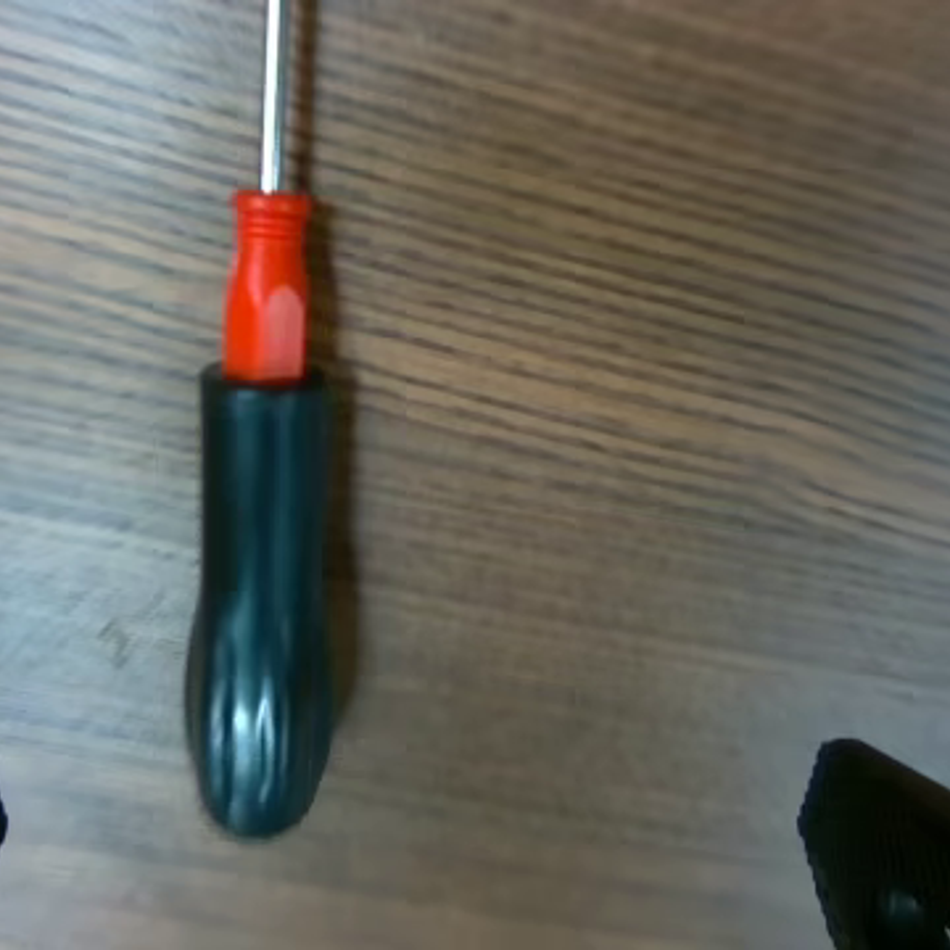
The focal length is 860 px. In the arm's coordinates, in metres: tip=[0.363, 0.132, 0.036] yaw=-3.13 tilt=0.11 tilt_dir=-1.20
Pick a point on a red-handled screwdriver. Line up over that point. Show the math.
Red-handled screwdriver: pixel (257, 687)
Going straight down, the gripper lands at: (415, 583)
Gap right in the image: about -0.022 m
Gap up in the image: about -0.008 m
Image right, in the arm's axes = (cos(yaw), sin(yaw)) = (cos(-3.13), sin(-3.13)) = (-1.000, -0.012)
Image up, in the arm's axes = (-sin(yaw), cos(yaw)) = (0.012, -1.000)
Move = gap right * image right + gap up * image up = -0.022 * (-1.000, -0.012) + (-0.008) * (0.012, -1.000) = (0.022, 0.008) m
Goal = tip + move = (0.363, 0.132) + (0.022, 0.008) = (0.385, 0.140) m
Distance to move = sqrt(0.022^2 + 0.008^2) = 0.023 m
Lined up already (within 0.02 m)? 0.023 >= 0.02, so no
